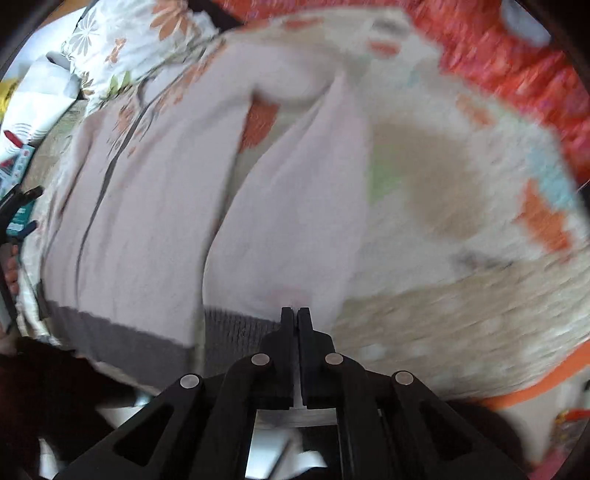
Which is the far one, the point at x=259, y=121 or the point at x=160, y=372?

point at x=259, y=121

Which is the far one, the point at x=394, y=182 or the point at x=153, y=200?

point at x=153, y=200

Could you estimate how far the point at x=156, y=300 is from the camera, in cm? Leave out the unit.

15.2

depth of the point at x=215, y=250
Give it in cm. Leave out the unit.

14.2

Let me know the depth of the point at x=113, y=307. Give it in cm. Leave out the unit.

16.1

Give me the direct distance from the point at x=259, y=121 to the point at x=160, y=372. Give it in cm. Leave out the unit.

22.7

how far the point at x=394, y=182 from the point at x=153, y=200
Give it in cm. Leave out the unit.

19.6

